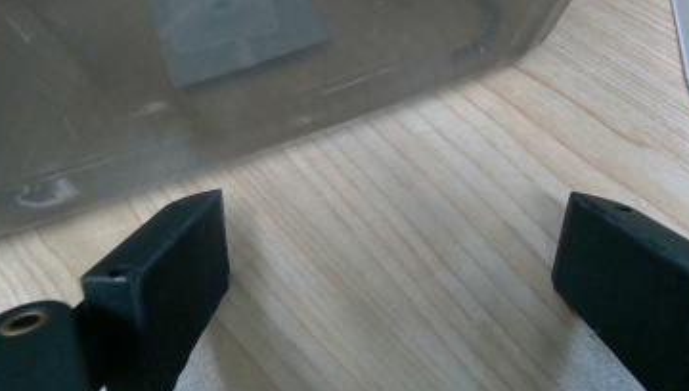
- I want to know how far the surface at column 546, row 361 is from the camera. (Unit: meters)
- about 0.091 m
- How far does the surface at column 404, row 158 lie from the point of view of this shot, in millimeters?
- about 117 mm
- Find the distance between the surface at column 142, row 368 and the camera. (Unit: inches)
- about 2.5 in
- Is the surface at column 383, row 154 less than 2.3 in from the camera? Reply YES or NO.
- NO
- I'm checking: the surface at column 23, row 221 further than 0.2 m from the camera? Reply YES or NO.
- NO
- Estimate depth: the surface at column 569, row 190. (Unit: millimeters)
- about 111 mm
